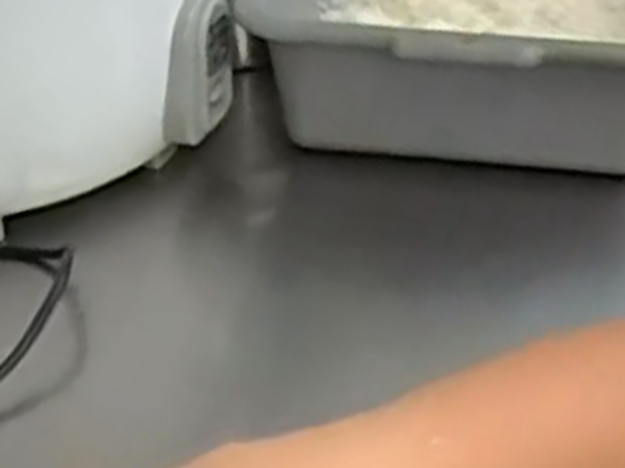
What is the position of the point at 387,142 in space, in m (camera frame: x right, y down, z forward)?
(0.065, -0.078, 0.955)

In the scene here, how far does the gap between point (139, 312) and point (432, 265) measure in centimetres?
25.2

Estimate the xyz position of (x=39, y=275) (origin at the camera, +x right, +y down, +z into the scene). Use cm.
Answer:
(-19.6, 2.9, 84.6)

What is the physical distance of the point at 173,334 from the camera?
0.99 meters

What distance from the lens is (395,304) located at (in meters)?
0.97

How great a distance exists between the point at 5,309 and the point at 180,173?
0.651 ft

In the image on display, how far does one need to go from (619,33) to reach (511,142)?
234mm

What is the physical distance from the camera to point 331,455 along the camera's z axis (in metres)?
0.28

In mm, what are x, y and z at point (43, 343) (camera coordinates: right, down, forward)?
(-186, 76, 821)

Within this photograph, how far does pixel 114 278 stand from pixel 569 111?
40.2cm

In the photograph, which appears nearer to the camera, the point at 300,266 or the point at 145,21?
the point at 145,21

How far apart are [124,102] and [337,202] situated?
0.20 m

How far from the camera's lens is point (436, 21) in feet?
3.47

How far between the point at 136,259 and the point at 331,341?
18.1 cm

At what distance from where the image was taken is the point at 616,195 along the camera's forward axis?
923 mm

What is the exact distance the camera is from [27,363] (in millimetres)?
815

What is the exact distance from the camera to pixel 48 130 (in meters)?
0.89

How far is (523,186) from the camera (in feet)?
3.09

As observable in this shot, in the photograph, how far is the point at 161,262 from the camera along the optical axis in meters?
0.97

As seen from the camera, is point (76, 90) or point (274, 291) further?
point (274, 291)

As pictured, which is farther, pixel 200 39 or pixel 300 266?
pixel 300 266
